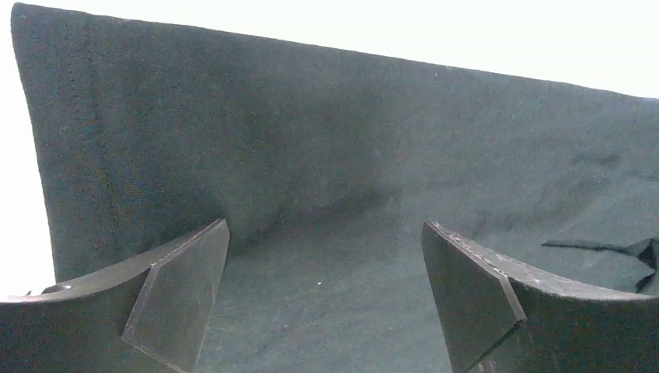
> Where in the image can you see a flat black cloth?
<326, 155>
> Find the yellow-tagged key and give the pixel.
No yellow-tagged key visible.
